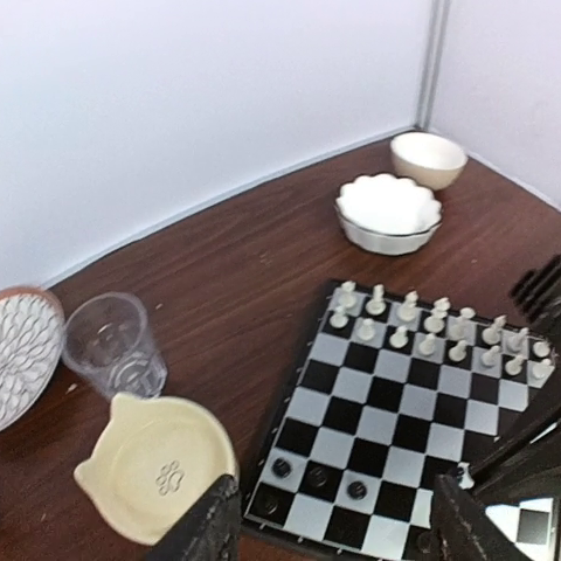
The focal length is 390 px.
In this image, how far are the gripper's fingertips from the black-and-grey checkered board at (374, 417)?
25.2 centimeters

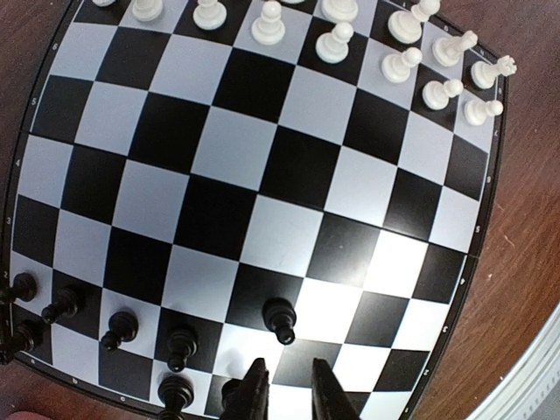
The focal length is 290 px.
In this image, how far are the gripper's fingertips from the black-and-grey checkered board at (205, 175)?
8.8 centimeters

